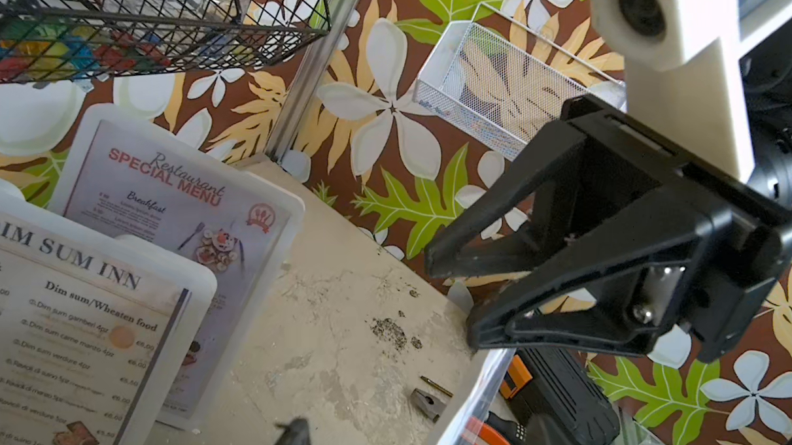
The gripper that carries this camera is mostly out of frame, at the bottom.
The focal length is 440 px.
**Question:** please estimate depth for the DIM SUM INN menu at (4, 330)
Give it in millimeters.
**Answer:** It's 239 mm away.

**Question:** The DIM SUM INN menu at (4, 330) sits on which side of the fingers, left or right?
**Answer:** Left for the DIM SUM INN menu at (4, 330).

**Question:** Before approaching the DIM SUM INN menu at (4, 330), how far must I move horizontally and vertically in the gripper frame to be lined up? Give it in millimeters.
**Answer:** It's 230 mm left and 84 mm down.

